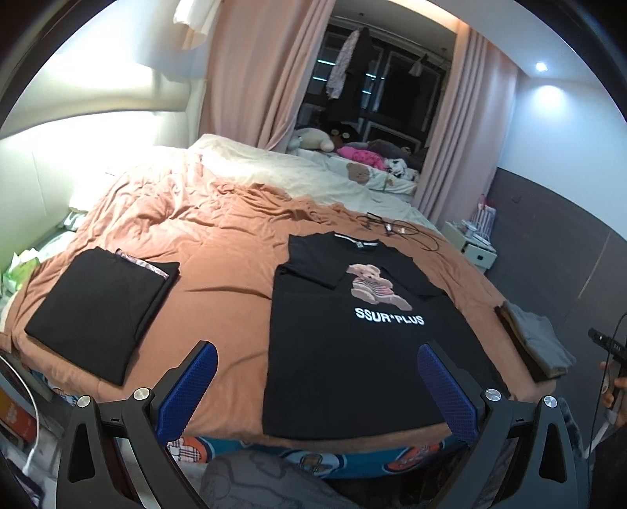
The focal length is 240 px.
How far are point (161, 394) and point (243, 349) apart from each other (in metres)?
0.339

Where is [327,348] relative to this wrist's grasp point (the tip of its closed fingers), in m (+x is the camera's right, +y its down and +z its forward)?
(0.023, 0.105, 0.287)

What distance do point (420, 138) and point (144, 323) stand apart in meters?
3.002

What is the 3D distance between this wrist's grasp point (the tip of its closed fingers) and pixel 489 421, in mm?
99

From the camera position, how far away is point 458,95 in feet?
4.087

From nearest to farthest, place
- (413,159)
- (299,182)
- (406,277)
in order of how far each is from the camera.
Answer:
(406,277)
(299,182)
(413,159)

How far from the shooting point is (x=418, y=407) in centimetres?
34.4

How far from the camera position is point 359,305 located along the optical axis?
558 mm

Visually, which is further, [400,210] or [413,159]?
[413,159]

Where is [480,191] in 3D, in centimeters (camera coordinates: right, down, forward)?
(147.1, -71.1, 168.2)

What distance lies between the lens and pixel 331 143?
5.345ft

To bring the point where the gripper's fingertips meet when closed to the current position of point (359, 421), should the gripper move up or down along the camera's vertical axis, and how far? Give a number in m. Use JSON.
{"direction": "down", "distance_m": 0.194}

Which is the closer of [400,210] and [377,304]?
[377,304]

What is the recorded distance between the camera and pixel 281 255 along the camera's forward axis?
0.703 m

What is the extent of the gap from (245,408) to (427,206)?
1981mm

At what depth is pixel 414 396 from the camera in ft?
1.193

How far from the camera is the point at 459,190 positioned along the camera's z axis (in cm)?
169.4

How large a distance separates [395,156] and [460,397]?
217.1 cm

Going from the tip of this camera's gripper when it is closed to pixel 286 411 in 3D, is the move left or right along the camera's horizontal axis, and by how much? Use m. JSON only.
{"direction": "left", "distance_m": 0.040}

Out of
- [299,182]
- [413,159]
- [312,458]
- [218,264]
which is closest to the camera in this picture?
[312,458]

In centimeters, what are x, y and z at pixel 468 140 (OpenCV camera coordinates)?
(127.3, -107.9, 146.7)

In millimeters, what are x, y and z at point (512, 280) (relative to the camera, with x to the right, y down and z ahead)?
(1550, 71, 1411)

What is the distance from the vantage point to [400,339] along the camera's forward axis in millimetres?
485

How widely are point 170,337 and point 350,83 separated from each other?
2103 mm

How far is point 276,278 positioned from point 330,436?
38.8 centimetres

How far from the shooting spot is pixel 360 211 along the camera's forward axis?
3.988ft

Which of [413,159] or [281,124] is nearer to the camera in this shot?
[281,124]
